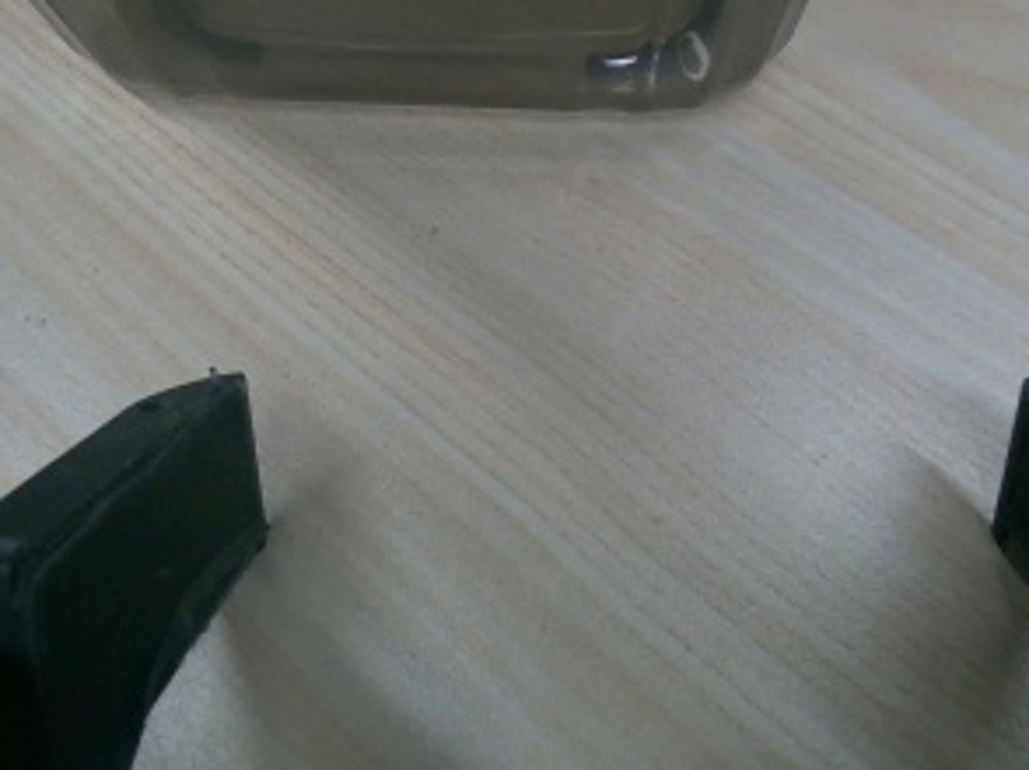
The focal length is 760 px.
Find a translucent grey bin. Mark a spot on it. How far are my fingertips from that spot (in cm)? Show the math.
Where the fingertips would meet: at (619, 393), depth ~ 11.2 cm
Translucent grey bin: at (516, 19), depth ~ 14.0 cm
Forward = object depth - fingertip depth = 14.0 - 11.2 = 2.8 cm
Right of the fingertips ~ -1.7 cm
Down from the fingertips ~ -6.7 cm
Total distance = sqrt(forward**2 + right**2 + down**2) = sqrt(2.8**2 + (-1.7)**2 + (-6.7)**2) = 7.5 cm
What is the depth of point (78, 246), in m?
0.118
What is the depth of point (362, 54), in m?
0.136
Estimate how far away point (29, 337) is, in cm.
11.1
